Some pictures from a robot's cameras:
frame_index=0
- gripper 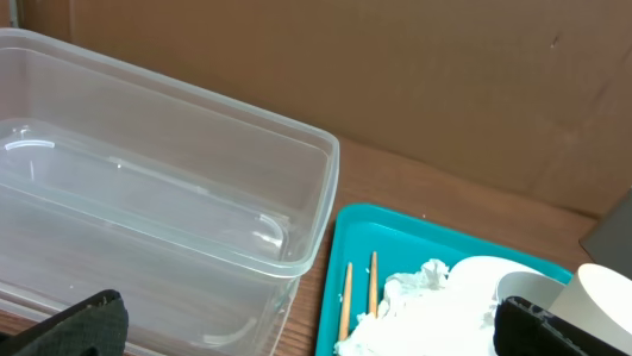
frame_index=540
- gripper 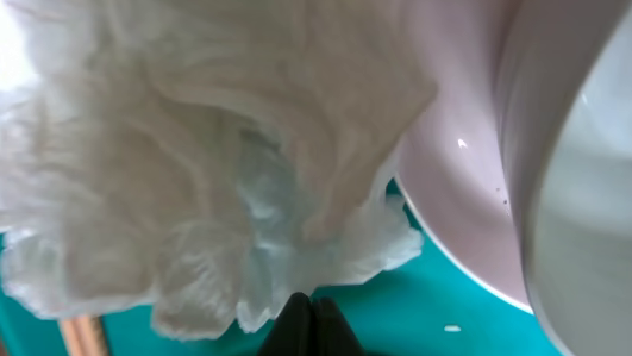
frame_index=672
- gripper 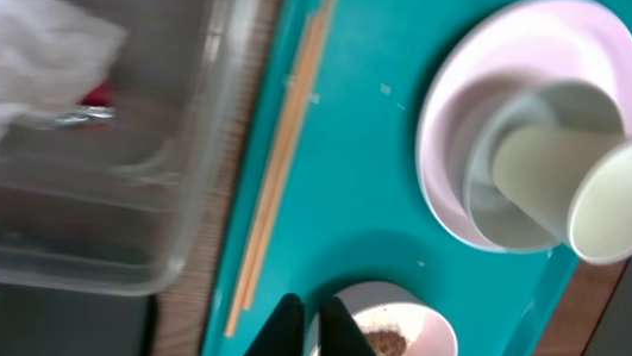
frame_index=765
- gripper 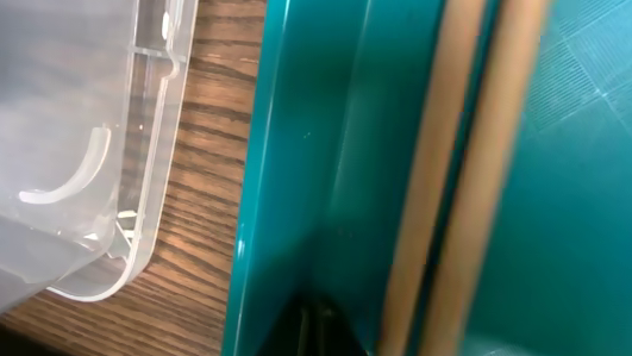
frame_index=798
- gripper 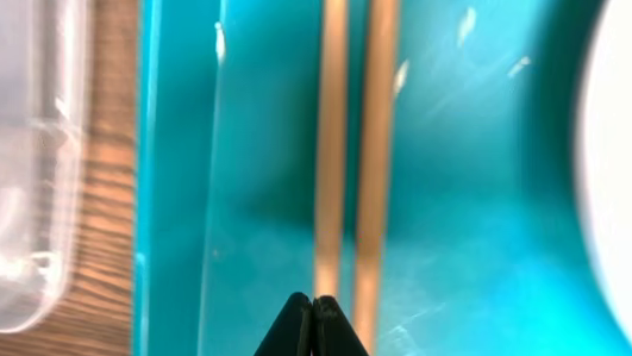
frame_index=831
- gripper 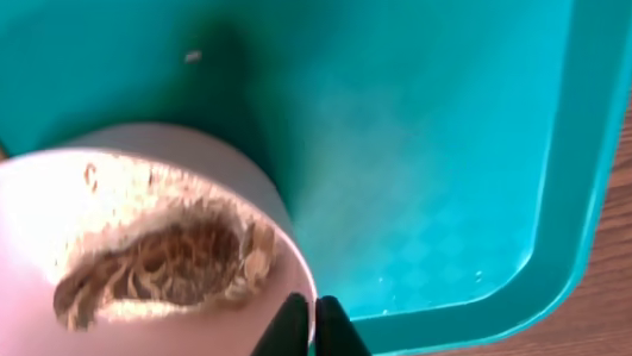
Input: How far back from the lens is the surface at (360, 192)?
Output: About 6.3 inches.
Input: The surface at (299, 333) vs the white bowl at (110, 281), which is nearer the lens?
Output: The surface at (299, 333).
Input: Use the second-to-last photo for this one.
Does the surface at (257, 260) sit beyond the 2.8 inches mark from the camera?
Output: Yes.
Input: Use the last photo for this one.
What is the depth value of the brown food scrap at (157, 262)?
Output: About 5.4 inches.
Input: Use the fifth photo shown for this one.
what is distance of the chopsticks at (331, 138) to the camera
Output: About 4.3 inches.
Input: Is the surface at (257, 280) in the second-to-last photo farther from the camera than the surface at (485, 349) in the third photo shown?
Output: No.
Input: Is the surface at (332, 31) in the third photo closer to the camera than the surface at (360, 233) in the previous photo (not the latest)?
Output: No.
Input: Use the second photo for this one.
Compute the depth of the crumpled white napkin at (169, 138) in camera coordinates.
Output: About 3.5 inches.
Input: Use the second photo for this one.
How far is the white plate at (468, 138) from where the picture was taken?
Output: About 3.6 inches.
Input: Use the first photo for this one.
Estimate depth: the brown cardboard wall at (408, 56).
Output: About 21.8 inches.
